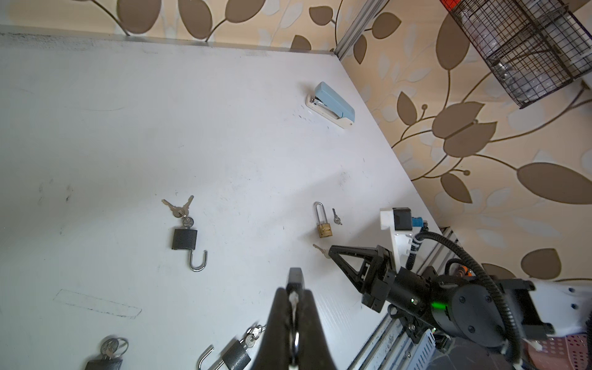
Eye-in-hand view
| true distance the dark padlock at (295, 278) to the brass long-shackle padlock at (323, 228) | 34.5 centimetres |
| the point at (136, 157) to the point at (419, 86) dist | 78.2 centimetres |
| the dark padlock at (295, 278) or the brass long-shackle padlock at (323, 228) farther away | the brass long-shackle padlock |
| the point at (105, 184) vs the point at (419, 86) closest | the point at (105, 184) |
| the point at (401, 86) depth | 70.4 centimetres |
| closest between the point at (227, 148) and the point at (343, 30) | the point at (227, 148) |
| line length the point at (401, 86) to the point at (105, 184) | 82.0 centimetres |
